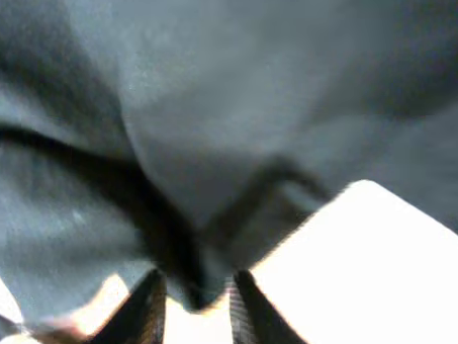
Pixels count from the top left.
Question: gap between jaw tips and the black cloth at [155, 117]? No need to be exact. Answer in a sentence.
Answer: Measured at the fingertips, my distance to the black cloth at [155, 117] is 8 cm.

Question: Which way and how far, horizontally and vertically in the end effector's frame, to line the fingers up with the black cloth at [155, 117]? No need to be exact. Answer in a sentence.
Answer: The gripper should go 2 cm to the left and 3 cm up.

